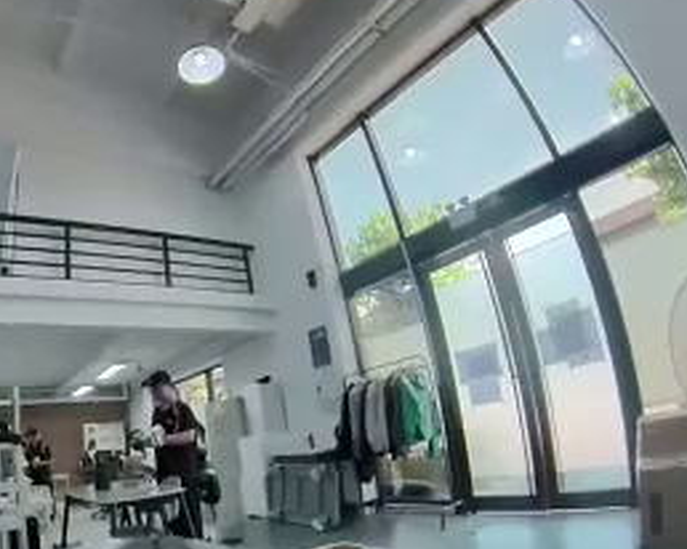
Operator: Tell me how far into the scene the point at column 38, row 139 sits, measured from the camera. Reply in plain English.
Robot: Estimated at 4.30 meters.
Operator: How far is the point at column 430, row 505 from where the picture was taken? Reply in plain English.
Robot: That's 4.13 meters.
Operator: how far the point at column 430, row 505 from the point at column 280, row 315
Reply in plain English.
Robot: Looks like 2.93 meters.
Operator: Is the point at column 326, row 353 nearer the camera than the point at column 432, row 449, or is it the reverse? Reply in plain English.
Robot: The closer one is the point at column 432, row 449.
